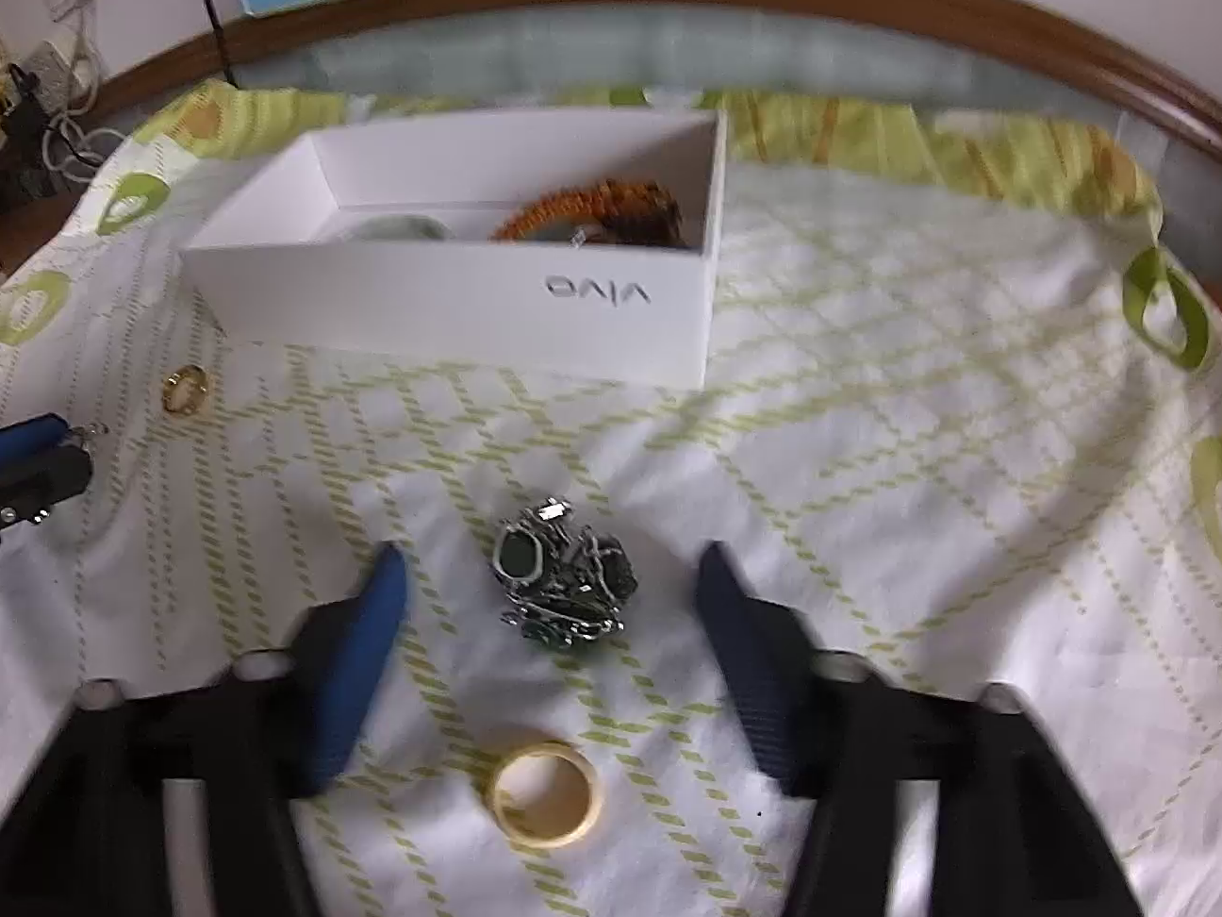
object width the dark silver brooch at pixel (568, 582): 2.6 centimeters
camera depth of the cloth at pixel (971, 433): 13.6 centimeters
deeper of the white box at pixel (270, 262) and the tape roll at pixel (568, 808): the white box
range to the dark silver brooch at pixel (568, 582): 11.7 centimeters
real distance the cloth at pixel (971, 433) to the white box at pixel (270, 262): 22.1 centimeters
